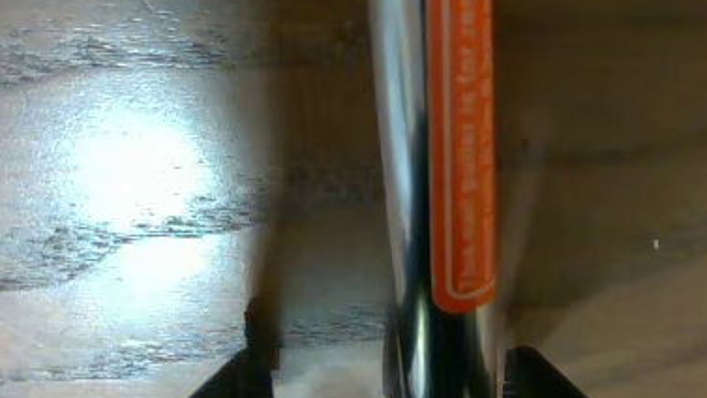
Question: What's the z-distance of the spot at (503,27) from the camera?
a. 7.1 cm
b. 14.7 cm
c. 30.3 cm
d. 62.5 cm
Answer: a

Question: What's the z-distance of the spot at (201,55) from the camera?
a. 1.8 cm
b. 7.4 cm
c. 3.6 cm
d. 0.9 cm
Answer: b

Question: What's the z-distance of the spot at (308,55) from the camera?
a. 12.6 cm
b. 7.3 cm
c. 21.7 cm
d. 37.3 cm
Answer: b

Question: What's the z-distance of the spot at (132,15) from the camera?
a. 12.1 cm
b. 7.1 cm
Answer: b

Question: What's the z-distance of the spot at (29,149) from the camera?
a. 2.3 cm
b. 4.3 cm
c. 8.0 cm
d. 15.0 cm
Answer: c

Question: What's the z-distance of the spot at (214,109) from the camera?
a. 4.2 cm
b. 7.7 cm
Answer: b

